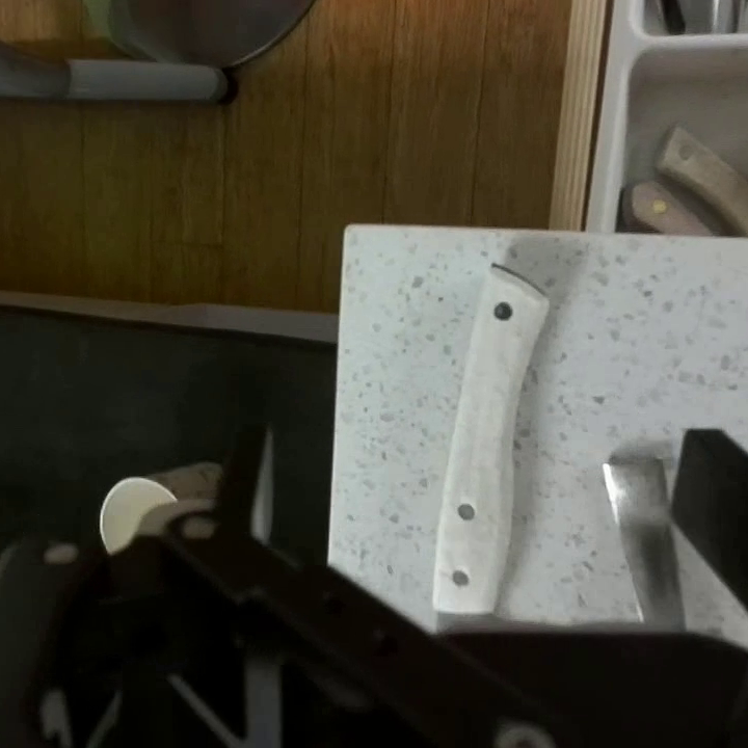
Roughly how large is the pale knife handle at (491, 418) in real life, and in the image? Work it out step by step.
Real size ~ 12.1 cm
Edge pixels: (459, 612), (515, 275)
Size in pixels = sqrt((515 - 459)**2 + (612 - 275)**2) = 342 px
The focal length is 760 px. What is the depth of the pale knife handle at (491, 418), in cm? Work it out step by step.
Depth = focal length * real size / size in pixels = 760 * 12.1 / 342 = 26.9 cm
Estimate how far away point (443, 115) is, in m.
1.116
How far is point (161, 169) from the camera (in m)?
1.276
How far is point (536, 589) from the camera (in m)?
0.262
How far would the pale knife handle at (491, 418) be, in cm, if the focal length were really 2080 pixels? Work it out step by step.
Depth = focal length * real size / size in pixels = 2080 * 12.1 / 342 = 73.6 cm
